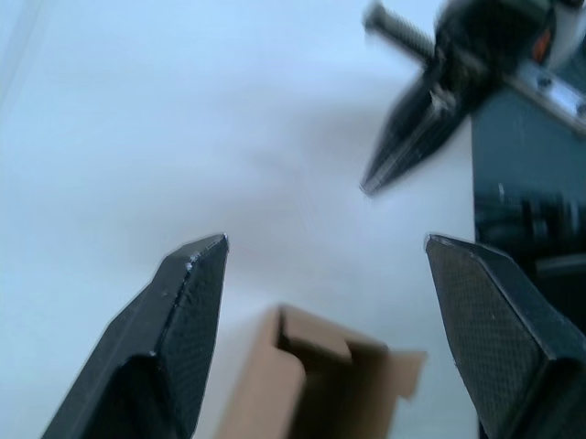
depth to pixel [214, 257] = 3.4 inches
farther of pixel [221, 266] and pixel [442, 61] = pixel [442, 61]
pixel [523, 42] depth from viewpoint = 6.0 inches
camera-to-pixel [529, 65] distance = 6.4 inches
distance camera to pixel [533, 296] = 2.5 inches
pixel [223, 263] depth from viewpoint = 3.7 inches
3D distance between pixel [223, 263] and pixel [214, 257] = 0.4 inches
